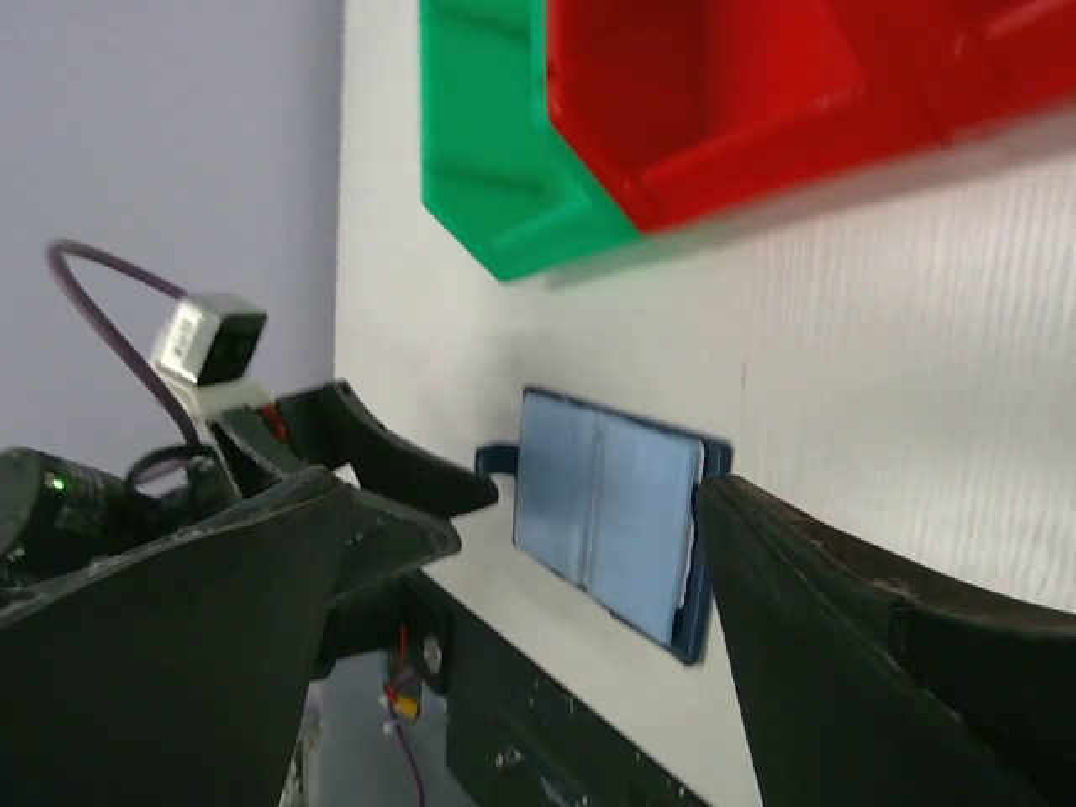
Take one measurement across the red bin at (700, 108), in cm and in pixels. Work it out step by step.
True size ~ 12.9 cm
Edge pixels: (550, 116), (932, 116)
Size in the image = 932 - 550 = 382 px
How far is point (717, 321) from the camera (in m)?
0.285
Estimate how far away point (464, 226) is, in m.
0.360
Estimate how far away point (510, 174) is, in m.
0.372
